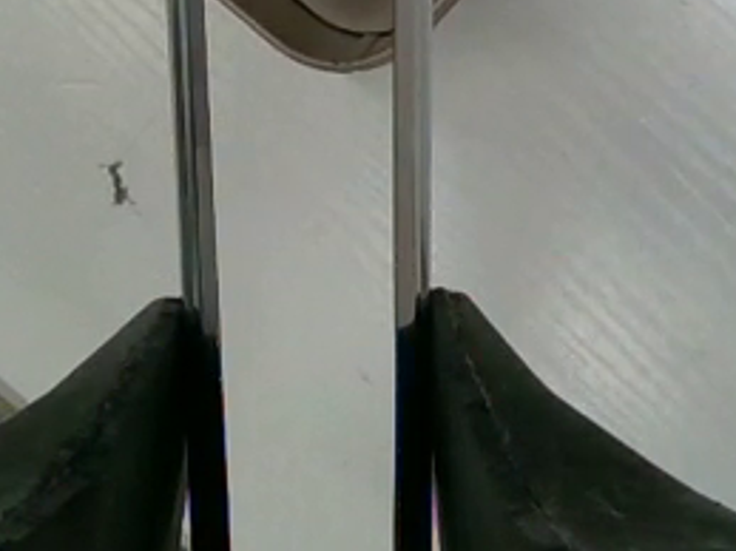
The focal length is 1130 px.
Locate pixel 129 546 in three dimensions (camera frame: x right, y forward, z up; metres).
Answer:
(-0.019, 0.090, -0.021)

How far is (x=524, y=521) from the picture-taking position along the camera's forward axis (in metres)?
0.08

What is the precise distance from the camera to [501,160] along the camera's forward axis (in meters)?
0.29

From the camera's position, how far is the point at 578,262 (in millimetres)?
294

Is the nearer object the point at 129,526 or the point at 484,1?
the point at 129,526

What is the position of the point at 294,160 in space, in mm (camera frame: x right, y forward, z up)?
(-19, 293, 30)

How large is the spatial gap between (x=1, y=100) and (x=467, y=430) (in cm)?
23.4

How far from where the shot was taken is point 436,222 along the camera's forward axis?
0.29 meters

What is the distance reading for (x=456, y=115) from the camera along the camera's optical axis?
28.3 centimetres

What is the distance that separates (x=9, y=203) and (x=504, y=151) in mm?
136

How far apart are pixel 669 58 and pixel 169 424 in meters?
0.20

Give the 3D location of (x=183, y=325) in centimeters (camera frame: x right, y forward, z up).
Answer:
(-2.1, 13.0, -0.6)

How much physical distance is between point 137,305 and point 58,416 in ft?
0.71

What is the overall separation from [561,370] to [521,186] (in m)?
0.05

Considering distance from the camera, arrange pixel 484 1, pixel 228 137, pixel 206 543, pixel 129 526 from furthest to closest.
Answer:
pixel 228 137 → pixel 484 1 → pixel 206 543 → pixel 129 526

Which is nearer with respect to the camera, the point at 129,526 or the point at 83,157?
the point at 129,526

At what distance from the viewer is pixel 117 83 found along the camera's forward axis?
0.957 ft

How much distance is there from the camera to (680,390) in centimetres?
30.3

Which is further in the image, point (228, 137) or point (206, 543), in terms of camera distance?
point (228, 137)

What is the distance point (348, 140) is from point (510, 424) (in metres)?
0.20

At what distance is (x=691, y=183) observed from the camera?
28.2cm

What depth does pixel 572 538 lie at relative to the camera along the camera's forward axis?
72 mm

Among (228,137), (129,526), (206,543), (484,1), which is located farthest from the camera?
(228,137)
